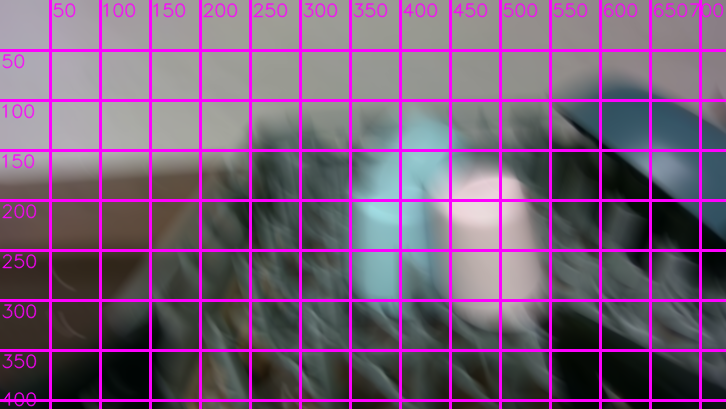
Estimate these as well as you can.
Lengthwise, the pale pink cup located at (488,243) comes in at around 100 mm.
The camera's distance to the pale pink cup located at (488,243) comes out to 217 mm.
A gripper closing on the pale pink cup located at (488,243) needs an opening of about 62 mm.
